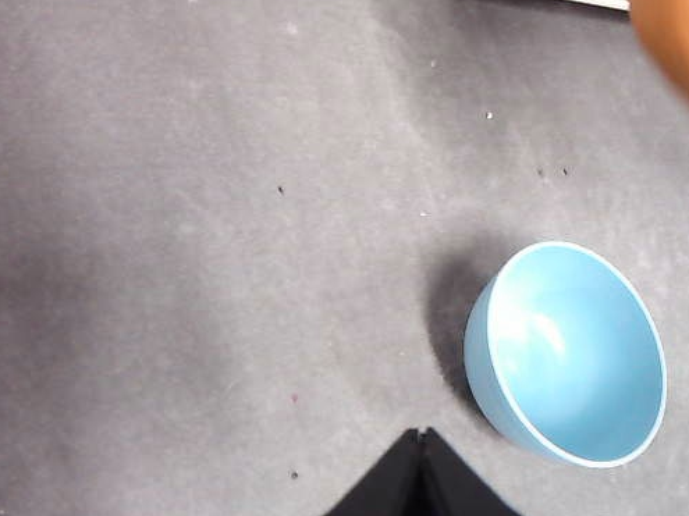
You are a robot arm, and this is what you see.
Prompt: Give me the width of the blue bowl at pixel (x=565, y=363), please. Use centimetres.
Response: The estimated width of the blue bowl at pixel (x=565, y=363) is 11.7 centimetres.

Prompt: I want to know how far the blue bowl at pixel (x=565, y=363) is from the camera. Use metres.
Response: The range from the camera to the blue bowl at pixel (x=565, y=363) is 0.383 metres.

